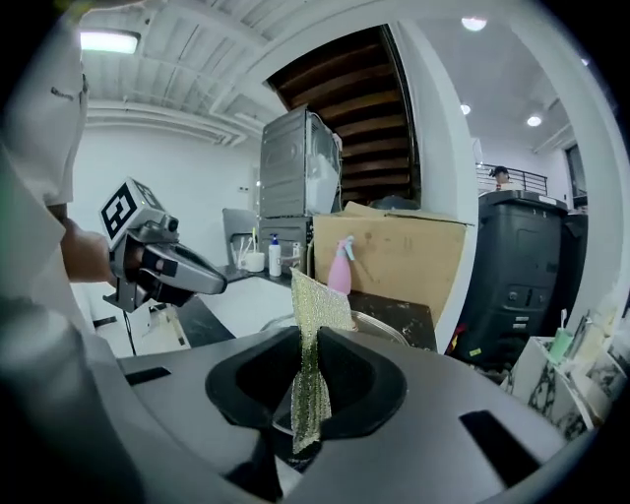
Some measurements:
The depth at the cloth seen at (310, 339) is 10 cm.
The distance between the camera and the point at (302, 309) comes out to 11 cm.
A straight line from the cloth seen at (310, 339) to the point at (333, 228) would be 47 cm long.
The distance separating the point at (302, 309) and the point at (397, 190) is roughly 253 cm.
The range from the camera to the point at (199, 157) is 167 cm.
